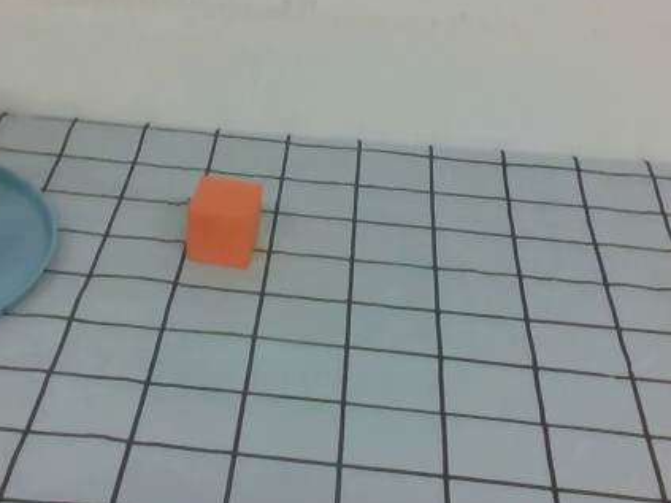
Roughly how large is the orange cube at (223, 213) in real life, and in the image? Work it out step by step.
True span ≈ 4.9 cm
Endpoints: (215, 264), (229, 180)
Apparent span = √((229 - 215)² + (264 - 180)²) = 85 px
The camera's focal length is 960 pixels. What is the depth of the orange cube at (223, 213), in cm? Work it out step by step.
Depth = focal length × true span / apparent span = 960 × 4.9 / 85 = 55.3 cm
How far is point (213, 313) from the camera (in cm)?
52.3
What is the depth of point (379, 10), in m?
0.61
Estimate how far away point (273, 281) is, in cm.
54.8
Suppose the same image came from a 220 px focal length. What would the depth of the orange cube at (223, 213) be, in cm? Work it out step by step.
Depth = focal length × true span / apparent span = 220 × 4.9 / 85 = 12.7 cm
